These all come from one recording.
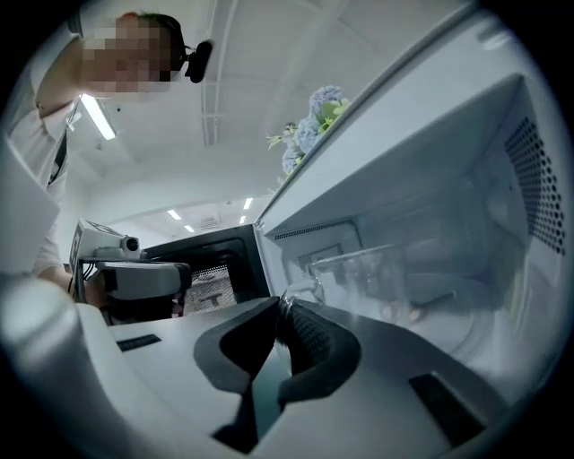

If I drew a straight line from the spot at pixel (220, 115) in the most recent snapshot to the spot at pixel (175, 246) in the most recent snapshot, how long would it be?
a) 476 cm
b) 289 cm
b
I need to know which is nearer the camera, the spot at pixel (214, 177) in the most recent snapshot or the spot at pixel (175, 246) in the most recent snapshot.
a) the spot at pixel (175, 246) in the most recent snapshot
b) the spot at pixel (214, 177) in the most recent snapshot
a
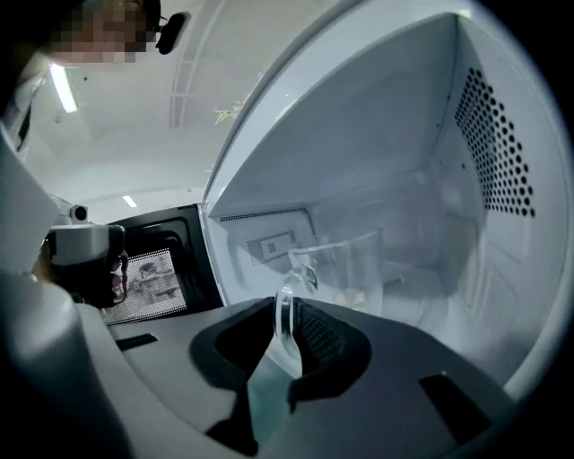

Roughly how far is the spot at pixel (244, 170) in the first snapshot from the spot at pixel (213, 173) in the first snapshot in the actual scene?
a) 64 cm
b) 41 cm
a
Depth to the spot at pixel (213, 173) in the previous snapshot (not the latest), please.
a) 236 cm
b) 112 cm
a
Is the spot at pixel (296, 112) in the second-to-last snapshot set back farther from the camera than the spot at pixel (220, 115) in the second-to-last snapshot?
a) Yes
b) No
a
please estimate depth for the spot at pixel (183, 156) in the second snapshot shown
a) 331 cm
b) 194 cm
b
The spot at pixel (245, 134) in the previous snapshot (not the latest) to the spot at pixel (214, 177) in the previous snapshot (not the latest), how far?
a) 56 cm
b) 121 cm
b
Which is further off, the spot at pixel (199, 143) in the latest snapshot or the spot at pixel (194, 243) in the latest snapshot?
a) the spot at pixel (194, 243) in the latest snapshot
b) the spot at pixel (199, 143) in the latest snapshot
b
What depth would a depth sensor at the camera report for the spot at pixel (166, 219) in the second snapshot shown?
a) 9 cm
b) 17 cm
b
